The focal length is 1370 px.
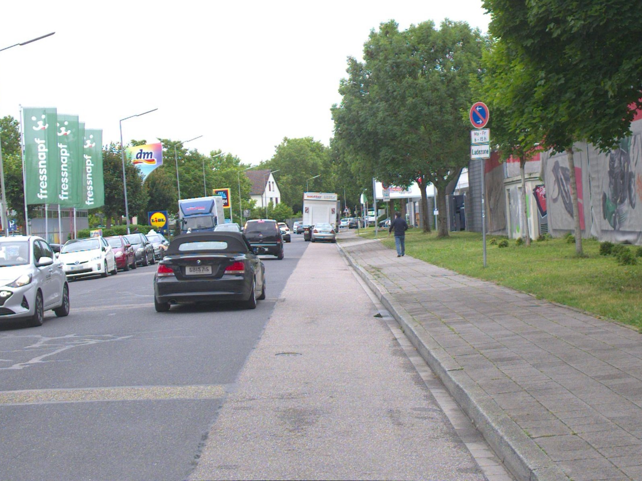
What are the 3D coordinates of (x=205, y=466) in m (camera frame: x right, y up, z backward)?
(-0.71, -1.37, -8.40)

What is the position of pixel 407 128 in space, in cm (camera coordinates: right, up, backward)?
(387, 499, -6180)

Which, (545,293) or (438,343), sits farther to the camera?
(545,293)

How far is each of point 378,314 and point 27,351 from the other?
7189 mm

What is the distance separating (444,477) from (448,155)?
5702 cm

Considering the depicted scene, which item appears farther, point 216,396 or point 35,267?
point 35,267

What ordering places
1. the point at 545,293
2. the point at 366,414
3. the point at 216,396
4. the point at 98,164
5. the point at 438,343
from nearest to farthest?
the point at 366,414 → the point at 216,396 → the point at 438,343 → the point at 545,293 → the point at 98,164

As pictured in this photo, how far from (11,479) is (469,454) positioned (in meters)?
3.01

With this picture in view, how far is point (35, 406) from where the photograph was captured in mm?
11416

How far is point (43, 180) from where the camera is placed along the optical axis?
185ft

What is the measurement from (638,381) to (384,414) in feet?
6.60

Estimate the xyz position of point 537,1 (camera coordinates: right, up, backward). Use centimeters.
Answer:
(321, 353, -2042)

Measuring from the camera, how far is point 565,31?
1983cm

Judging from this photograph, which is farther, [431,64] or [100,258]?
[431,64]

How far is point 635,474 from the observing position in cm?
738

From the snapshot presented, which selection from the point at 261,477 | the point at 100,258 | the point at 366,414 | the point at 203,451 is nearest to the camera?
the point at 261,477

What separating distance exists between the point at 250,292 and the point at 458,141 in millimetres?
40274

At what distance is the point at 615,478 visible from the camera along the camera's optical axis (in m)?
7.28

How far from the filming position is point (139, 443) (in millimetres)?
9349

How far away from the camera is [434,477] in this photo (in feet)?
26.9

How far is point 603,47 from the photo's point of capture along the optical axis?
19311 millimetres

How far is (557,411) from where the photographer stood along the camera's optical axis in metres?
9.76

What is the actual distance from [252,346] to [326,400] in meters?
5.13
